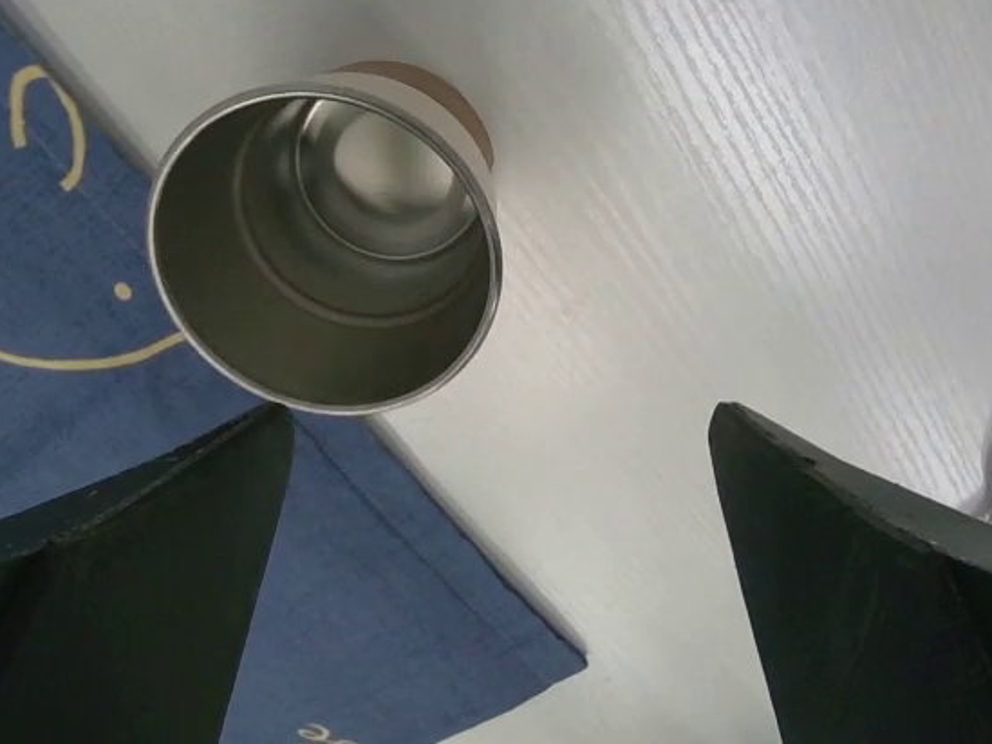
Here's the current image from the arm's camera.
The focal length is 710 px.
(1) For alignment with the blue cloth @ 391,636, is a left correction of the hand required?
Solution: Yes.
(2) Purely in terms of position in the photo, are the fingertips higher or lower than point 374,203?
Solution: Lower.
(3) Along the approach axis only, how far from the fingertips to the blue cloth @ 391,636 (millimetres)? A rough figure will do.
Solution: 15 mm.
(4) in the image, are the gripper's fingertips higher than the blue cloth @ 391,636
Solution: Yes.
